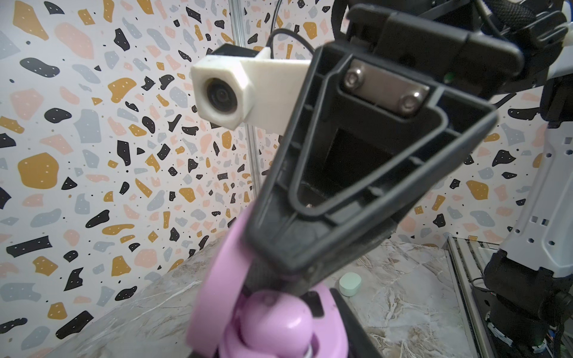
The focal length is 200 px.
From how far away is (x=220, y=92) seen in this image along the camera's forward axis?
0.413 feet

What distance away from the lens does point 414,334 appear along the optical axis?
375 millimetres

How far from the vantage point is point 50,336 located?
416mm

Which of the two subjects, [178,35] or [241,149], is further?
[241,149]

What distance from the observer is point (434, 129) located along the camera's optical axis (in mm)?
67

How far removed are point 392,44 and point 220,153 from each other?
2.401 feet

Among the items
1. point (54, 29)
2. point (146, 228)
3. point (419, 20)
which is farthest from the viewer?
point (146, 228)

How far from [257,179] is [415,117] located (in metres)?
0.876

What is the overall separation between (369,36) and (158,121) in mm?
619

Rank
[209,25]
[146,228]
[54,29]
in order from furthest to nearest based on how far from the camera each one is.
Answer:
[209,25]
[146,228]
[54,29]

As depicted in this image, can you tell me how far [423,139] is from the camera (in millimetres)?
62

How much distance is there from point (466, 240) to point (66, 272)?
1057mm

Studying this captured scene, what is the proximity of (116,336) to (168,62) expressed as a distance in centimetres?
64.4

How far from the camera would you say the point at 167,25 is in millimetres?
559

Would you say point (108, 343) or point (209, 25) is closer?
point (108, 343)

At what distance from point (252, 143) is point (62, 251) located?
639 mm

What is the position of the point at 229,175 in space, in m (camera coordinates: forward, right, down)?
(0.813, -0.217, -0.040)

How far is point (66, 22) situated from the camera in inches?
15.69

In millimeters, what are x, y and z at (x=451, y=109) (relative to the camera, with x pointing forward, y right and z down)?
(68, 58, -25)

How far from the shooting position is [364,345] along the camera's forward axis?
6.1 cm

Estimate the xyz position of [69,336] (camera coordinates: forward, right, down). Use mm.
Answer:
(442, -475, 312)

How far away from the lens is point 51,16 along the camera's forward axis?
1.251 ft

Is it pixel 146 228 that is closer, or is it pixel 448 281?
pixel 448 281
